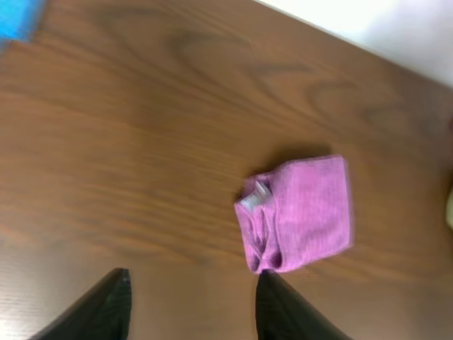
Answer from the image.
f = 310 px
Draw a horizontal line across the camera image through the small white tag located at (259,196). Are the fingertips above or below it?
below
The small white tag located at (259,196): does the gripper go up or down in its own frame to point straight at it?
down
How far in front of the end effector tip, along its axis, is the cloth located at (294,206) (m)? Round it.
0.24 meters
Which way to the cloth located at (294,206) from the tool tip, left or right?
right
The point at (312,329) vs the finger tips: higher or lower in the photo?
lower
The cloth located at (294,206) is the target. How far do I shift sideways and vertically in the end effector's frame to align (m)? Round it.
right: 0.12 meters, down: 0.13 meters
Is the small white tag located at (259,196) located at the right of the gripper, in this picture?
yes
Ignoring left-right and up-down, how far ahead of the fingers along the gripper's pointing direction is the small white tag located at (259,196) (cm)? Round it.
24 centimeters
